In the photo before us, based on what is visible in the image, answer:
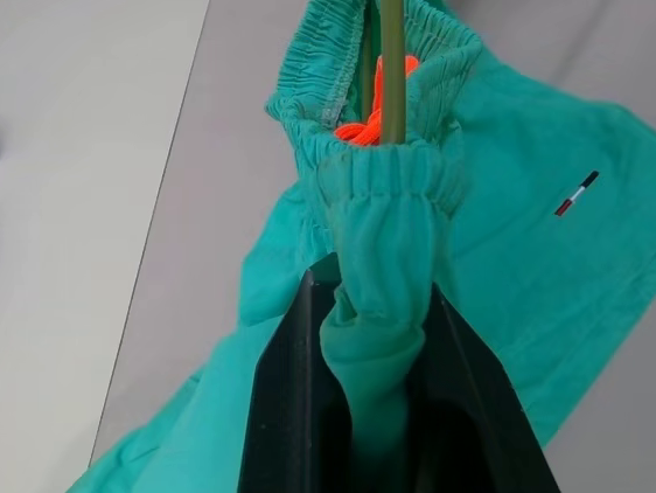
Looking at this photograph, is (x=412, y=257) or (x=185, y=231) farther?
(x=185, y=231)

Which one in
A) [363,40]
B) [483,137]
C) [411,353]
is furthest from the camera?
[483,137]

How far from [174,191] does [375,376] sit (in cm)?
30.9

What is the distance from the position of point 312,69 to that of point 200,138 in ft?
0.75

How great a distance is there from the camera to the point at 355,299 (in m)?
0.06

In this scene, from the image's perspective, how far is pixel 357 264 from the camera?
0.06m

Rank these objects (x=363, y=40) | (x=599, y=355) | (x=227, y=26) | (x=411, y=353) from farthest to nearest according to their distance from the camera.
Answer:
(x=227, y=26) > (x=599, y=355) > (x=363, y=40) > (x=411, y=353)

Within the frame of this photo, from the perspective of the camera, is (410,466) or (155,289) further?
(155,289)

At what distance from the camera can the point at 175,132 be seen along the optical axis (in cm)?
36.3

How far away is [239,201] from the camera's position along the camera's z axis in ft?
1.04

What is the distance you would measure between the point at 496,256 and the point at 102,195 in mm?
297

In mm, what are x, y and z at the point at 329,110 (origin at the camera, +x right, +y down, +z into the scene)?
(0, -41, 139)

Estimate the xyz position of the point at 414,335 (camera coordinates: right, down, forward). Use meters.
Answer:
(0.011, 0.012, 0.061)

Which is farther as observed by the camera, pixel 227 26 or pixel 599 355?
pixel 227 26

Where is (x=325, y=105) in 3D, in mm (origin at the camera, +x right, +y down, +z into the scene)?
(-1, -43, 140)

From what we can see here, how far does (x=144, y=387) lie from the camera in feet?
0.92

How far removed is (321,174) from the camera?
0.221 ft

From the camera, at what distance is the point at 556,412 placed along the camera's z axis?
21.5cm

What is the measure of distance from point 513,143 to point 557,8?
107 millimetres

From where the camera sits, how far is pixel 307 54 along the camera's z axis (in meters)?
0.15

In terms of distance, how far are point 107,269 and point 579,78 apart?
1.103 feet

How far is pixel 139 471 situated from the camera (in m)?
0.23

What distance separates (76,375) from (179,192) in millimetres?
144
